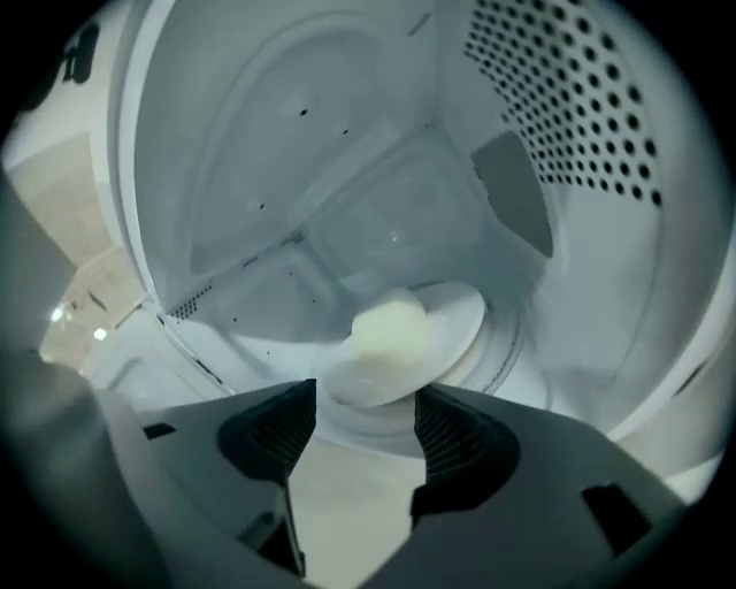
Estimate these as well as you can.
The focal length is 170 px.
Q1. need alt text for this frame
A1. Gripper facing a pale lump on a white dish inside a microwave-like cavity.

Q2. i need the depth for the spot at pixel (427,215)
A2. 23.0 cm

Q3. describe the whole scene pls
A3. A fisheye view looks into a pale, boxy cavity that resembles a microwave, with a patch of dark holes on the right wall. Inside, a pale yellowish lump rests on a tilted white oval dish over a round base. The gripper's two jaws with black ribbed tips are open in the foreground, and a bit of the room shows at the left.

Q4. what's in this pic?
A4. A two-jaw gripper reaches into a white microwave-like interior where a pale lump sits on a tilted white oval dish.

Q5. Depth of the back wall at (381,219) from the viewer?
A5. 25.9 cm

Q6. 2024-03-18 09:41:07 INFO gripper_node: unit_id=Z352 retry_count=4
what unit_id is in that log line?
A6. The unit_id is Z352.

Q7. How far does the camera sit from the spot at pixel (303,376)?
A7. 22.1 cm

